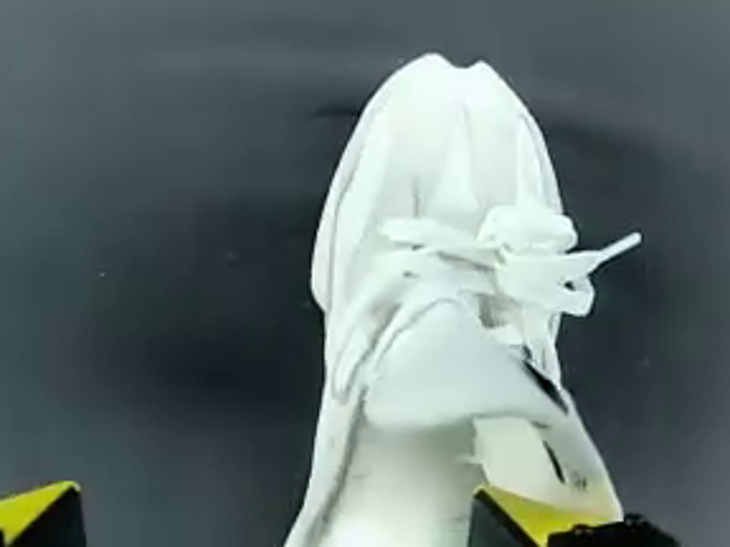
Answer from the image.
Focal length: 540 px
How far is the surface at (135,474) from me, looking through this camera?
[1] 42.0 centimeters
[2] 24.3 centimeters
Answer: 2
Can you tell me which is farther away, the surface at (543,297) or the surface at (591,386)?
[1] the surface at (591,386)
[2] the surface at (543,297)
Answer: 1
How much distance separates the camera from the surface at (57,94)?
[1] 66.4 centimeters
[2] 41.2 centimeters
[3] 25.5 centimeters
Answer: 3
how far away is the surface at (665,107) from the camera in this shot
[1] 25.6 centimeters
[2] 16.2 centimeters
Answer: 1
